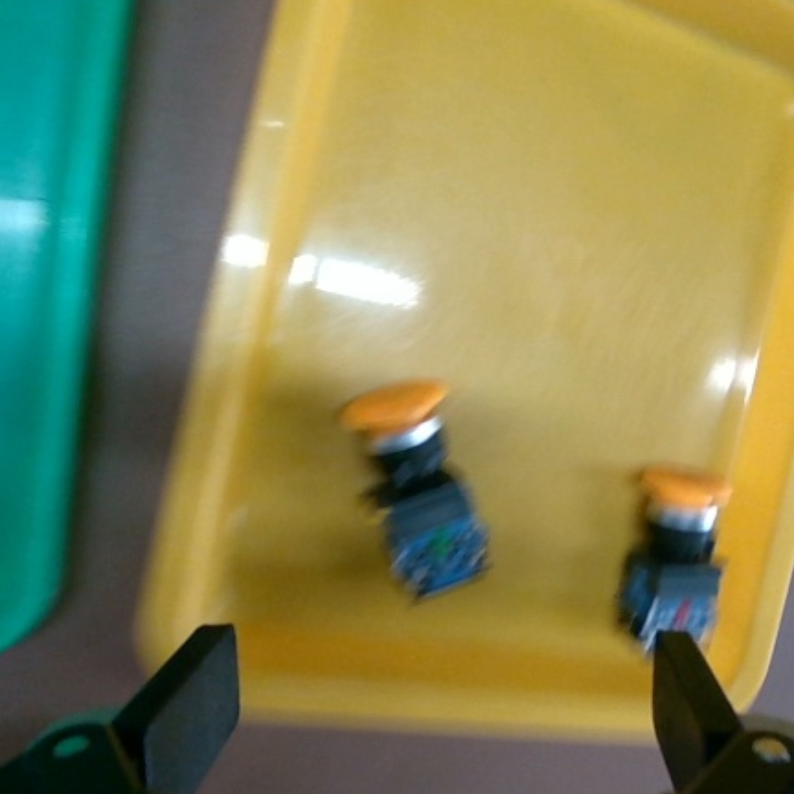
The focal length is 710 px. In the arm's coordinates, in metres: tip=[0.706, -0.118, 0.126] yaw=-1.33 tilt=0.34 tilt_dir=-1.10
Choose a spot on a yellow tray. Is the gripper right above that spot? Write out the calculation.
Yellow tray: at (565, 182)
Where the gripper would land: (363, 524)
Gap right in the image: about 0.087 m
Gap up in the image: about 0.142 m
Image right, in the arm's axes = (cos(yaw), sin(yaw)) = (cos(-1.33), sin(-1.33)) = (0.238, -0.971)
Image up, in the arm's axes = (-sin(yaw), cos(yaw)) = (0.971, 0.238)
Move = gap right * image right + gap up * image up = 0.087 * (0.238, -0.971) + 0.142 * (0.971, 0.238) = (0.159, -0.051) m
New position = tip + move = (0.706, -0.118) + (0.159, -0.051) = (0.865, -0.169) m
Distance to move = sqrt(0.159^2 + (-0.051)^2) = 0.167 m
Lined up (within 0.02 m)? 0.167 >= 0.02, so no
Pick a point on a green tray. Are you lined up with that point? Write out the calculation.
Green tray: at (13, 26)
Where the gripper would land: (363, 524)
Gap right in the image: about -0.116 m
Gap up in the image: about 0.181 m
Image right, in the arm's axes = (cos(yaw), sin(yaw)) = (cos(-1.33), sin(-1.33)) = (0.238, -0.971)
Image up, in the arm's axes = (-sin(yaw), cos(yaw)) = (0.971, 0.238)
Move = gap right * image right + gap up * image up = -0.116 * (0.238, -0.971) + 0.181 * (0.971, 0.238) = (0.148, 0.156) m
New position = tip + move = (0.706, -0.118) + (0.148, 0.156) = (0.854, 0.038) m
Distance to move = sqrt(0.148^2 + 0.156^2) = 0.215 m
Lined up (within 0.02 m)? 0.215 >= 0.02, so no
